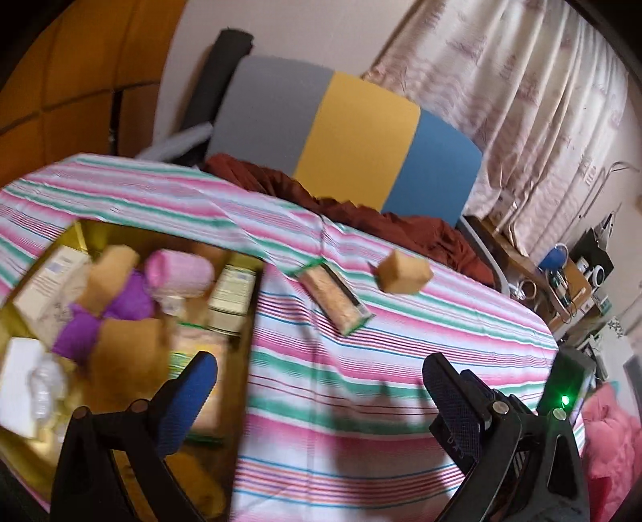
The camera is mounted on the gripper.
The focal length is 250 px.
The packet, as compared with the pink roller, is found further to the right in the image.
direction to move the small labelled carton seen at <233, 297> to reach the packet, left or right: right
